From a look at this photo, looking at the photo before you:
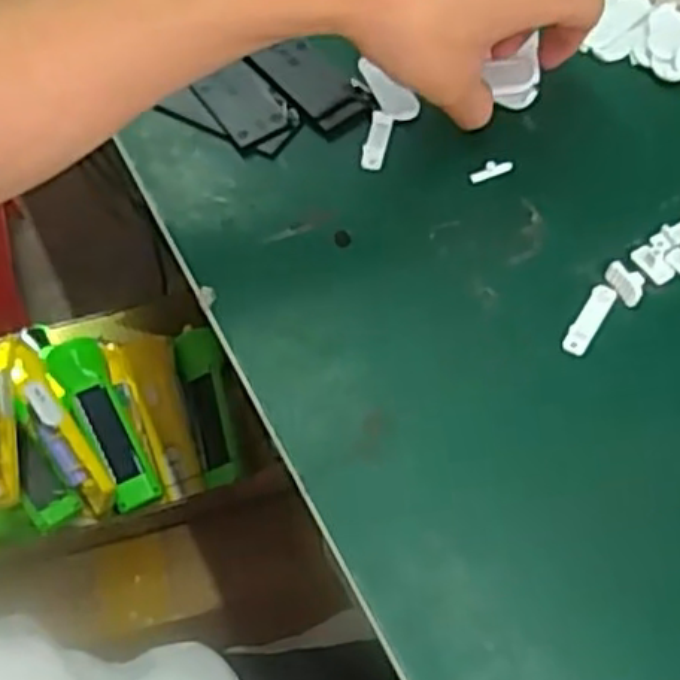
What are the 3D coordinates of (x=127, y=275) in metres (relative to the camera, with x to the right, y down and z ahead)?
(-0.321, -0.093, 1.419)

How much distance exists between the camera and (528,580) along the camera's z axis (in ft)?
1.101

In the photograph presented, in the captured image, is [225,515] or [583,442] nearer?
[583,442]

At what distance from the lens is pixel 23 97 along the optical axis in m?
0.362

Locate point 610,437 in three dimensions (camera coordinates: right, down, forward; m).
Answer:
(0.111, 0.041, 0.362)

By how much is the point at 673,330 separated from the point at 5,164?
280mm

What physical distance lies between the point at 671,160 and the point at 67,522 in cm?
62.9

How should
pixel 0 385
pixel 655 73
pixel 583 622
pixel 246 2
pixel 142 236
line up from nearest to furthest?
pixel 583 622 < pixel 246 2 < pixel 655 73 < pixel 0 385 < pixel 142 236

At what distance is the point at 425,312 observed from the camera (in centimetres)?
40.4

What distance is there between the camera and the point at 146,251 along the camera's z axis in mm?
1387

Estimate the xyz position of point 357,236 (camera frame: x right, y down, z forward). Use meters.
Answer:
(0.009, -0.046, 0.428)

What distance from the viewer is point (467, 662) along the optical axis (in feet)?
1.035

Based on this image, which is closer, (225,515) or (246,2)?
(246,2)

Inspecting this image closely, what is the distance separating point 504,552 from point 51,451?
57.6cm

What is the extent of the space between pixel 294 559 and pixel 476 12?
631mm

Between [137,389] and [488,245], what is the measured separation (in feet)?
1.759

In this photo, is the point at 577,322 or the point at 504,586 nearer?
the point at 504,586

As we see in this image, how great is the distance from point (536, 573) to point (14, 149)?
10.18 inches

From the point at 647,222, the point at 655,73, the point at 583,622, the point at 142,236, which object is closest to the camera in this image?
the point at 583,622

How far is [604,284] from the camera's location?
39.5 cm

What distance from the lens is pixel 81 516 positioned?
0.856 meters

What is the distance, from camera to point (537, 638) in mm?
321

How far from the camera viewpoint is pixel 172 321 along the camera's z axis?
0.935m
